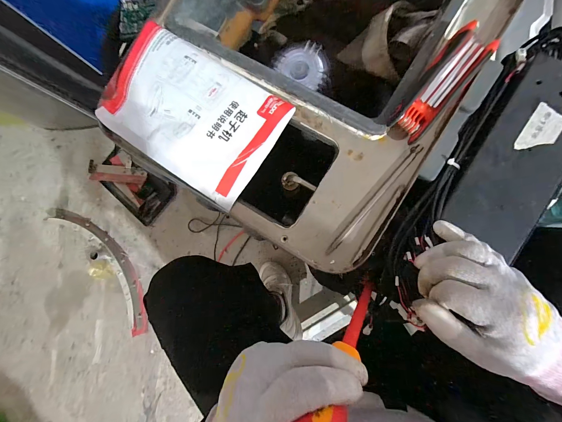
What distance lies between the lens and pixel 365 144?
286mm

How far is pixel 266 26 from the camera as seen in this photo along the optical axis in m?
0.55

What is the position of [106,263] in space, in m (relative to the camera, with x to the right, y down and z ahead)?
(-0.597, 0.180, 0.900)

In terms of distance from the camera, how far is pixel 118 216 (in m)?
0.96

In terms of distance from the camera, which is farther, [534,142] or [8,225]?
[8,225]

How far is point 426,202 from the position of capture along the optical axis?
0.27 meters

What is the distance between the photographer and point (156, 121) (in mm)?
299

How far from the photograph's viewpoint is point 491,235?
263 millimetres

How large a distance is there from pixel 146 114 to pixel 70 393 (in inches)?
45.10

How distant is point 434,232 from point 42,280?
51.34 inches

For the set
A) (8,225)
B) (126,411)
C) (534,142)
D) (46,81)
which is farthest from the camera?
(8,225)

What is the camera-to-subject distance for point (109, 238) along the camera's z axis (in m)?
0.94

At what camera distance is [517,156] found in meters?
0.26

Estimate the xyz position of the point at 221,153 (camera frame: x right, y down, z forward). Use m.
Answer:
(-0.064, -0.061, 0.282)

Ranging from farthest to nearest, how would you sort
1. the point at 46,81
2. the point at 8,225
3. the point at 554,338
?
1. the point at 8,225
2. the point at 46,81
3. the point at 554,338

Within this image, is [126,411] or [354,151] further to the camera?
[126,411]

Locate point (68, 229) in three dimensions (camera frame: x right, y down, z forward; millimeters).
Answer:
(-751, 64, 930)

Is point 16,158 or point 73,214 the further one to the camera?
point 16,158

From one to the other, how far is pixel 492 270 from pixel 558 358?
0.238 feet

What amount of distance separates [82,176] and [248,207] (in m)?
1.02

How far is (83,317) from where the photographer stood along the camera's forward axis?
963 mm

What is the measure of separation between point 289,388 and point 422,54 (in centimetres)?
33.0

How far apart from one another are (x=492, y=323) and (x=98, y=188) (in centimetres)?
114.6
